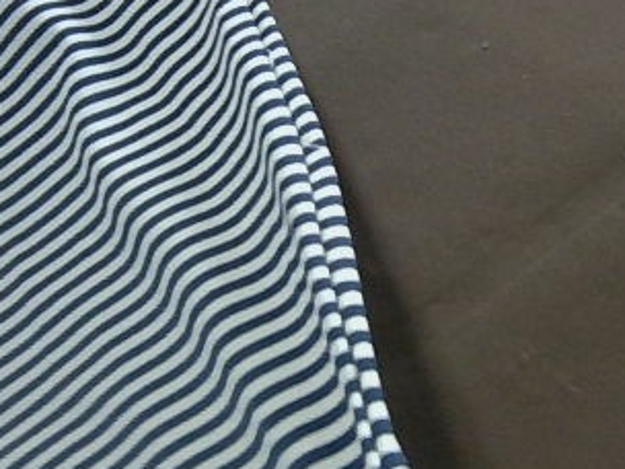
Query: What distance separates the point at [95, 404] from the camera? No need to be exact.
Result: Estimated at 270 mm.
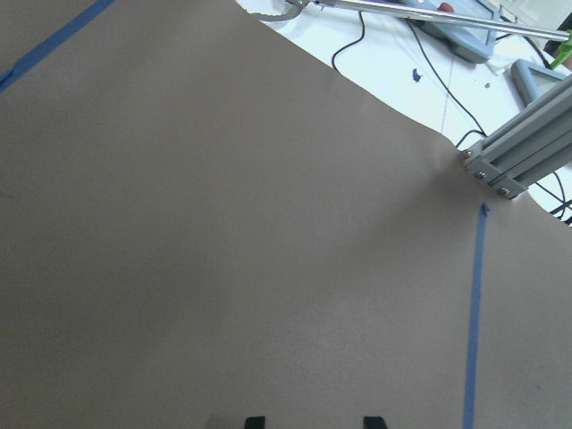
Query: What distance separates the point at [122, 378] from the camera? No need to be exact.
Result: Estimated at 225 mm.
